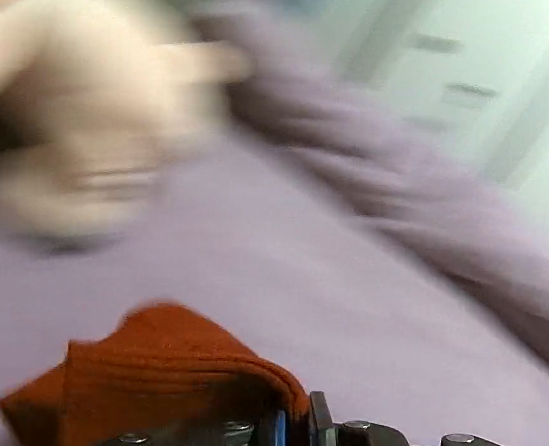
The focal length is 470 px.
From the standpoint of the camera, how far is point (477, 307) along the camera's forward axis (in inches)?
30.47

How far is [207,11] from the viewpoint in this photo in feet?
2.836

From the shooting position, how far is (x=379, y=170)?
0.830 meters

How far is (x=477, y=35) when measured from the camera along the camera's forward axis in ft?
6.146

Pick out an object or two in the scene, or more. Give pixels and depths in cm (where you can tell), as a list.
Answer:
- sleeve [176, 371]
- pale plush toy [36, 81]: 32.4 cm

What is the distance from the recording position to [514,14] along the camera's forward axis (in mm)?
1778

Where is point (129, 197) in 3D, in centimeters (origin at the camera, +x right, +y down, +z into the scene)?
(-12.0, -2.3, 38.2)

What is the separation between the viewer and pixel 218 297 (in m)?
0.416

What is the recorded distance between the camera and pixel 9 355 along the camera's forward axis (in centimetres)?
24.8

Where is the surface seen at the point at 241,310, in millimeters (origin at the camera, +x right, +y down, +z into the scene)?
(-30, 78, 419)

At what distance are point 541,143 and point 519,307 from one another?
1401 millimetres

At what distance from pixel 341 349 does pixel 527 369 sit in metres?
0.422

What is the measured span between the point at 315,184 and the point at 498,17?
5.232 feet

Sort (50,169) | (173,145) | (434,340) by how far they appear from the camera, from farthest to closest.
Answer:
1. (434,340)
2. (173,145)
3. (50,169)

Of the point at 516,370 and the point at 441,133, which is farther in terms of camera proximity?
the point at 441,133

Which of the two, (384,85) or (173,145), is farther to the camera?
(384,85)

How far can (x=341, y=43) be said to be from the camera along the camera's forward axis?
85.84 inches

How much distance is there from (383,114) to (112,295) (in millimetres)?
702
